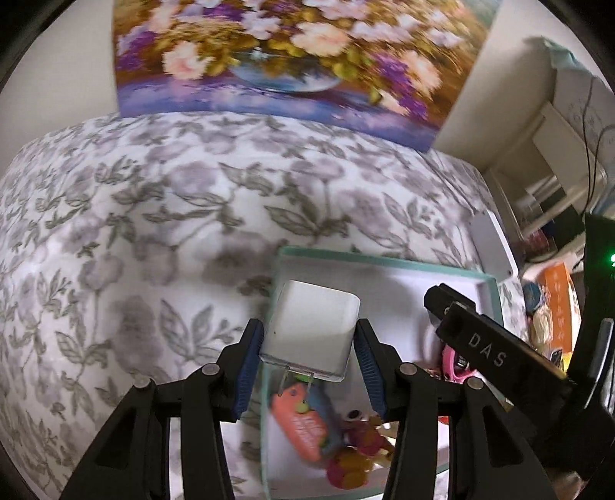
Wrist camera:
Operator: Tell me the distance between the camera and the spot at pixel (348, 422). Roughly is fine.
Robot: 6 inches
Operator: camera-to-spot at pixel (229, 125) minus camera-to-spot at pixel (233, 356)? Roughly is fine.
Robot: 8 inches
Operator: Say the depth of the spot at pixel (408, 165). Roughly is fine.
Robot: 13 inches
Operator: Is the spot at pixel (241, 453) located more distant from the camera compared to the spot at pixel (311, 199)?
Robot: No
